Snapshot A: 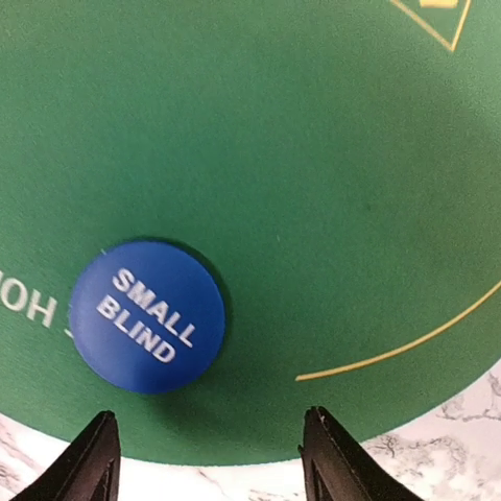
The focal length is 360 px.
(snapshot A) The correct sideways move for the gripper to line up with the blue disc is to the left.
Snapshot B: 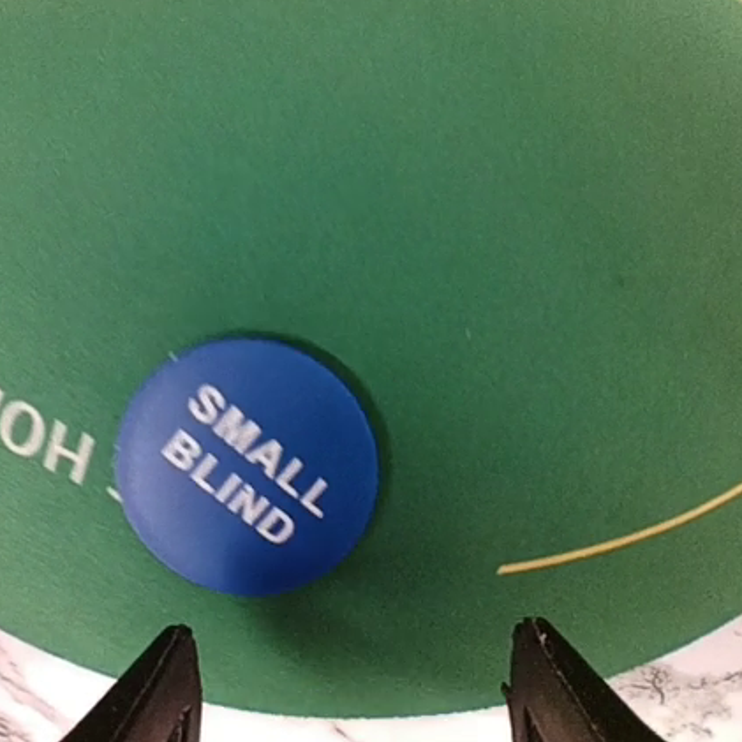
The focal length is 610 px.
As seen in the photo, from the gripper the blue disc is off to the left.
